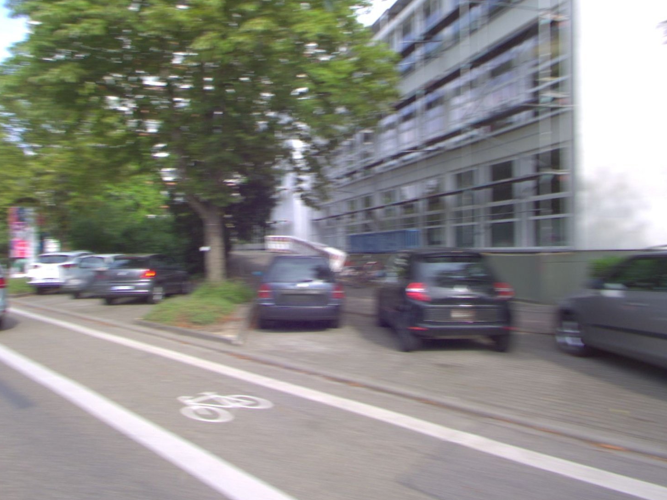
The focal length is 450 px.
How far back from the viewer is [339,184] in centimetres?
2994

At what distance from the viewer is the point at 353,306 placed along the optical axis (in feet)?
40.5

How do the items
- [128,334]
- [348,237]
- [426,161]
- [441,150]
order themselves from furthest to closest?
[348,237]
[426,161]
[441,150]
[128,334]

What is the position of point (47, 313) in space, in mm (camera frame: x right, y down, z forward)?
(-7657, 1628, 11534)

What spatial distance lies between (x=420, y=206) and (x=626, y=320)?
1415cm

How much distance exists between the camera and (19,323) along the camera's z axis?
379 inches

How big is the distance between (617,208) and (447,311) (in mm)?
9151

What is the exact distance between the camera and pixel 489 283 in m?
6.68

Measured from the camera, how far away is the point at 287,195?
30.5 m

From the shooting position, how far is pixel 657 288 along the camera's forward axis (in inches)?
210

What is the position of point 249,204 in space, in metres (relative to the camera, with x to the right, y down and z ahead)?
(-3.57, -1.86, 18.95)

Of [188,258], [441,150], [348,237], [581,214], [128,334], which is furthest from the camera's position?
[348,237]

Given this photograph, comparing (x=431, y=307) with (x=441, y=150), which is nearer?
(x=431, y=307)

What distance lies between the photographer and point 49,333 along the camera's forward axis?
27.6 ft

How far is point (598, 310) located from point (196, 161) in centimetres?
1632

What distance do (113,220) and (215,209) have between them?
18263 mm

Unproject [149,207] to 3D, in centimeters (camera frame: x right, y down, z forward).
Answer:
(-1772, -394, 4223)

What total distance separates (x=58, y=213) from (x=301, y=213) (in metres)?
13.8

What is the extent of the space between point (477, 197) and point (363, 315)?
24.8 feet

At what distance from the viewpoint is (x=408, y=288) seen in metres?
6.89

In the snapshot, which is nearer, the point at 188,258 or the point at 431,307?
the point at 431,307

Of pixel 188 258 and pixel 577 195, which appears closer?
pixel 577 195

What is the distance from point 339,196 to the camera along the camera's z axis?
2682cm
